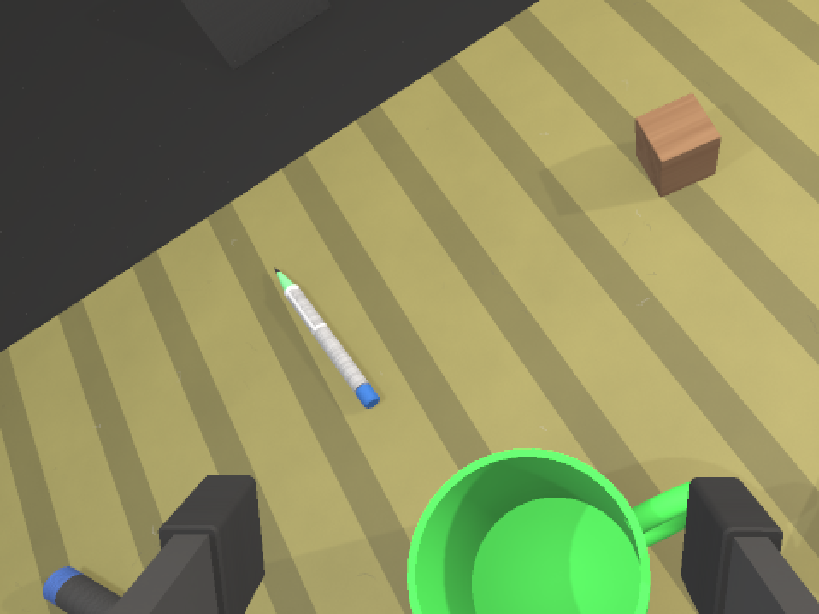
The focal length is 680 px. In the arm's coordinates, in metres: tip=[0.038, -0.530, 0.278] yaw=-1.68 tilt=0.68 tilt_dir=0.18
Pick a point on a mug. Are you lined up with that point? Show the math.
Mug: pixel (534, 573)
Going straight down, the gripper lands at: (572, 584)
Offset right in the image ~ -0.017 m
Offset up in the image ~ 0.004 m
Image right, in the arm's axes = (cos(yaw), sin(yaw)) = (cos(-1.68), sin(-1.68)) = (-0.109, -0.994)
Image up, in the arm's axes = (-sin(yaw), cos(yaw)) = (0.994, -0.109)
Move = offset right * image right + offset up * image up = -0.017 * (-0.109, -0.994) + 0.004 * (0.994, -0.109) = (0.006, 0.016) m
Target = tip + move = (0.038, -0.530) + (0.006, 0.016) = (0.044, -0.514) m
Distance to move = sqrt(0.006**2 + 0.016**2) = 0.017 m
Lined up (within 0.02 m)? 0.017 < 0.02, so yes
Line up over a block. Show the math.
Block: pixel (677, 144)
Going straight down, the gripper lands at: (572, 584)
Offset right in the image ~ 0.065 m
Offset up in the image ~ 0.208 m
Image right, in the arm's axes = (cos(yaw), sin(yaw)) = (cos(-1.68), sin(-1.68)) = (-0.109, -0.994)
Image up, in the arm's axes = (-sin(yaw), cos(yaw)) = (0.994, -0.109)
Move = offset right * image right + offset up * image up = 0.065 * (-0.109, -0.994) + 0.208 * (0.994, -0.109) = (0.200, -0.087) m
Target = tip + move = (0.038, -0.530) + (0.200, -0.087) = (0.238, -0.617) m
Distance to move = sqrt(0.200**2 + (-0.087)**2) = 0.218 m
Lined up before the move (within 0.02 m)? 0.218 >= 0.02, so no
